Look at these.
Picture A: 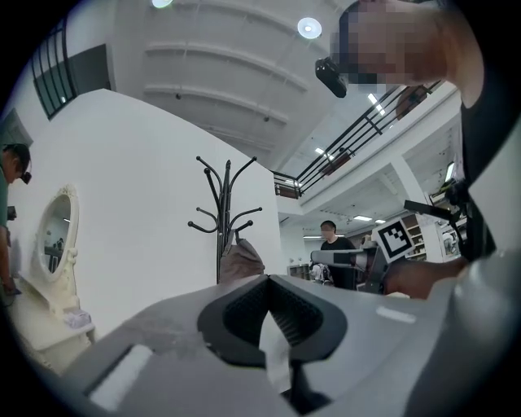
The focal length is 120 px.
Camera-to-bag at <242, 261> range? 0.36 m.
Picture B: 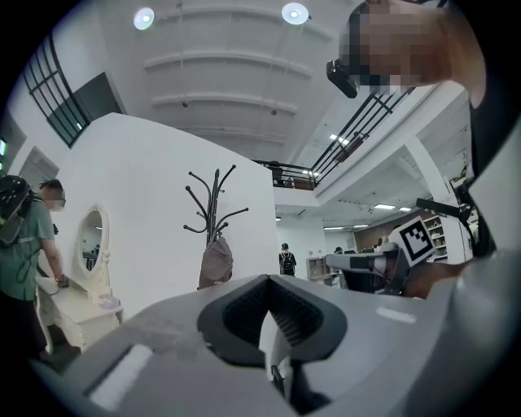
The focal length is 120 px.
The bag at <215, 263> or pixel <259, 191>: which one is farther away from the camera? Pixel <259, 191>.
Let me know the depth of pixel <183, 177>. 0.94 m.
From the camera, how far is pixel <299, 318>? 0.06 m.
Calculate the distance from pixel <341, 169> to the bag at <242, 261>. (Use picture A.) 2.64 m.
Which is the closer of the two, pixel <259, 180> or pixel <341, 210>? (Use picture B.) Pixel <259, 180>.
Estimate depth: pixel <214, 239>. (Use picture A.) 0.69 m.
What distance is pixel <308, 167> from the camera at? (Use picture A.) 3.20 m.
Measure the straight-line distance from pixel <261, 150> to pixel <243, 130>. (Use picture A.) 1.19 m.
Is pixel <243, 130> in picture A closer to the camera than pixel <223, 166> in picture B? No.
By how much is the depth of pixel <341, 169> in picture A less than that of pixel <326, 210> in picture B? 1.42 m.
